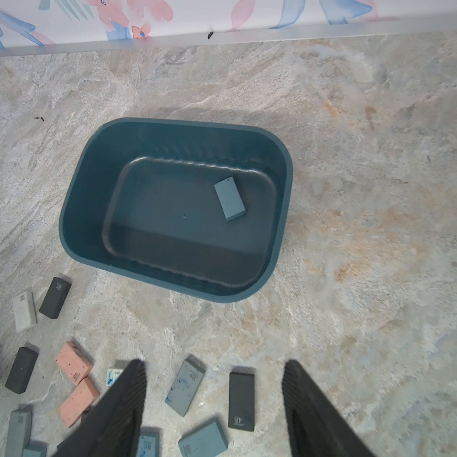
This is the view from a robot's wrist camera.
Does the robot need to move its hand up or down, as its camera sees things, to point at the dark grey block at pixel <185, 386>? Answer in JSON. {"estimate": "down"}
Looking at the image, is the dark grey block at pixel <185, 386> situated on the gripper's left or right? Answer in JSON. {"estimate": "left"}
Left/right offset of the light blue rectangular eraser at pixel <233, 208> with respect to the end effector? (in centimetres) Answer in JSON. Use signs: + is right. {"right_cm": 1.7}
how much further forward from the jaw tips to the light blue rectangular eraser at pixel <233, 208>
(in centimetres) Answer in JSON. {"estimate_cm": 21.3}
